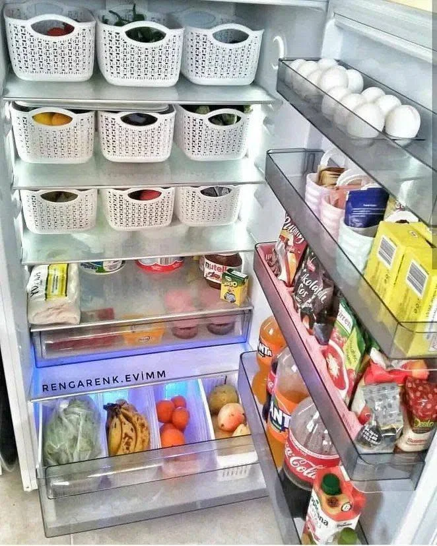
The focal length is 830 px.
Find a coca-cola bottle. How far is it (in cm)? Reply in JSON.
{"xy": [305, 455], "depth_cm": 149.8}
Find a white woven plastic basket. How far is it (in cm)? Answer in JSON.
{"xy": [218, 49], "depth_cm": 164.2}
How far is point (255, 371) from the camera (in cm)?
184.4
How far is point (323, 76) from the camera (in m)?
1.365
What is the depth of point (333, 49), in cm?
152.4
